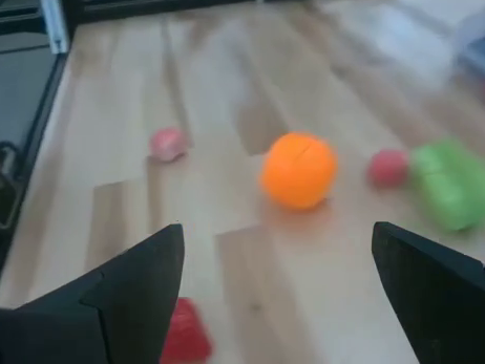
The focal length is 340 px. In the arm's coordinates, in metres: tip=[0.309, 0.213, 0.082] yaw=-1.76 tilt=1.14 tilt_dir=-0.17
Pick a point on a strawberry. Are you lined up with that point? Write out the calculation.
Strawberry: at (185, 333)
Where the gripper would land, going straight down: (273, 346)
Error right in the image ≈ -0.044 m
Error up in the image ≈ 0.000 m
Image right, in the arm's axes = (cos(yaw), sin(yaw)) = (cos(-1.76), sin(-1.76)) = (-0.188, -0.982)
Image up, in the arm's axes = (-sin(yaw), cos(yaw)) = (0.982, -0.188)
Move = error right * image right + error up * image up = -0.044 * (-0.188, -0.982) + 0.000 * (0.982, -0.188) = (0.008, 0.043) m
Target = tip + move = (0.309, 0.213) + (0.008, 0.043) = (0.317, 0.256) m
Distance to move = sqrt(0.008^2 + 0.043^2) = 0.044 m
Lined up (within 0.02 m)? 0.044 >= 0.02, so no
